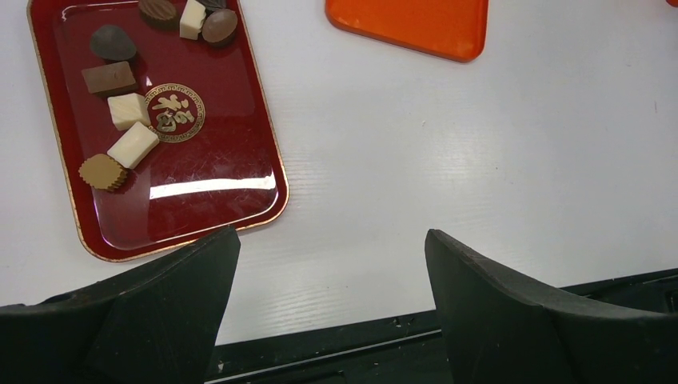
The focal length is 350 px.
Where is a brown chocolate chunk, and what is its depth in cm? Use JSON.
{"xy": [109, 79], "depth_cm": 28.7}
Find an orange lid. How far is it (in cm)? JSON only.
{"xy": [439, 27], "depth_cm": 38.8}
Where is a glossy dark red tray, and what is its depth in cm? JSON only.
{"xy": [208, 183], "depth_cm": 31.2}
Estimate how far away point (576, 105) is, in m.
0.427
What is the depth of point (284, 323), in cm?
31.5
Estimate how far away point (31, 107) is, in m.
0.287
